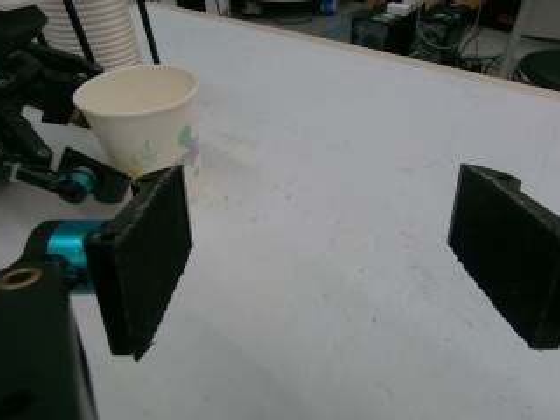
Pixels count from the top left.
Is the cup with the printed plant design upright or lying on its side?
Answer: It is upright.
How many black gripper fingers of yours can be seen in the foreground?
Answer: Two of my black gripper fingers can be seen.
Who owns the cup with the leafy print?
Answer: I can't tell from the photo.
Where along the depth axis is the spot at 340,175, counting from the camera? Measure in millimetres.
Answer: Its depth is about 293 mm.
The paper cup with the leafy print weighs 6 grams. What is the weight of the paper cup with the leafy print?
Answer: The paper cup with the leafy print weighs 6 grams.
